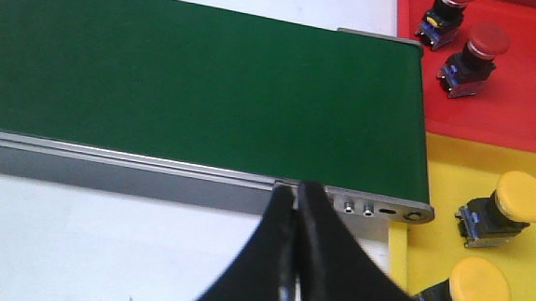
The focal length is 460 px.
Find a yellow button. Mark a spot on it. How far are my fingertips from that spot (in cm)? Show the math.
Where the fingertips would meet: at (307, 220), depth ≈ 11.7 cm
Yellow button: at (479, 289), depth ≈ 28.1 cm
Ahead = object depth - fingertip depth = 28.1 - 11.7 = 16.4 cm
Right of the fingertips ≈ 10.9 cm
Down from the fingertips ≈ 8.6 cm
Straight-line distance = sqrt(ahead^2 + right^2 + down^2) = sqrt(16.4^2 + 10.9^2 + 8.6^2) = 21.5 cm
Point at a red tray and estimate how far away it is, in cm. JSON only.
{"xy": [535, 105], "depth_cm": 46.8}
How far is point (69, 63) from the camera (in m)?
0.342
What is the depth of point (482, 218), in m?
0.351
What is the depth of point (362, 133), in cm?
34.5
